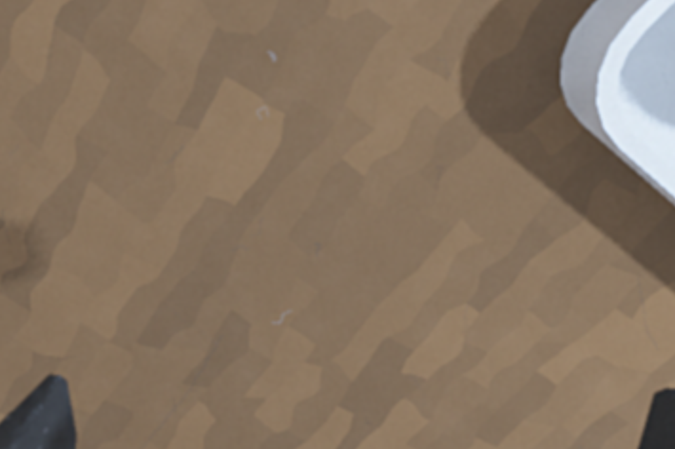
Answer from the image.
The camera is separated from the spot at pixel (122, 19) by 19.1 centimeters.
In tool coordinates, the vertical delta from the gripper's pointing axis to the spot at pixel (122, 19) is 5.7 centimeters up.
